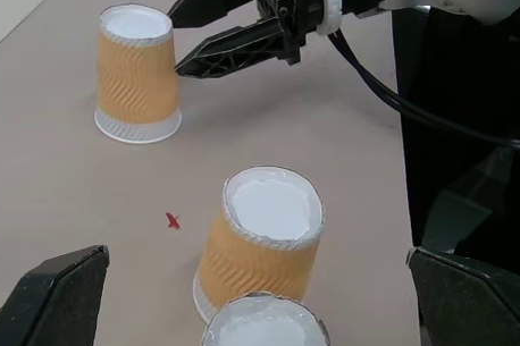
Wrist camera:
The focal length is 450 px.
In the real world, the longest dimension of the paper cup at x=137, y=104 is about 9.8 centimeters.
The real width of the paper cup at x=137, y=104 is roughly 5.6 centimeters.
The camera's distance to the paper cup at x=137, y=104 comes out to 33.2 centimeters.
